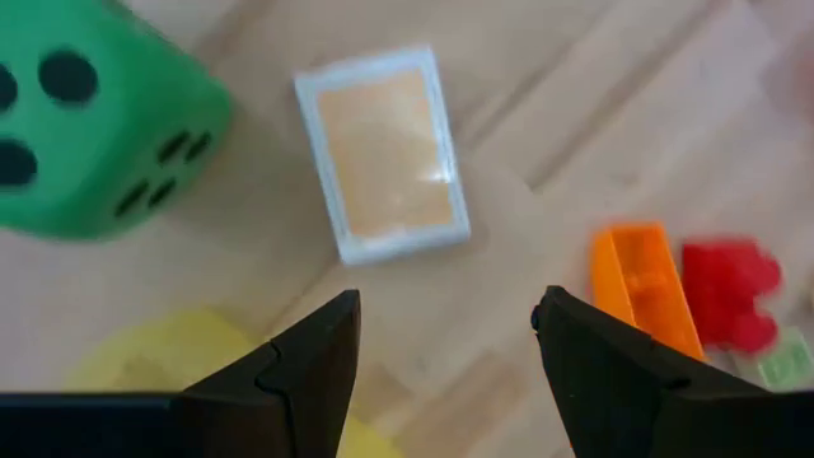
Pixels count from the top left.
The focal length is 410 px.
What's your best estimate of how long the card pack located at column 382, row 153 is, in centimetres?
Physically, the card pack located at column 382, row 153 is about 9.4 centimetres in length.
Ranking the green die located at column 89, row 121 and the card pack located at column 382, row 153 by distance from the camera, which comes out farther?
Depth comparison of the green die located at column 89, row 121 and the card pack located at column 382, row 153: the farther is the card pack.
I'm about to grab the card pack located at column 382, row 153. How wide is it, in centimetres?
Width-wise, the card pack located at column 382, row 153 comes in at 6.6 centimetres.
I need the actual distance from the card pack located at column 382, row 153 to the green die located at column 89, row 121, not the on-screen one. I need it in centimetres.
Measured point to point, the card pack located at column 382, row 153 and the green die located at column 89, row 121 are 11.0 centimetres apart.
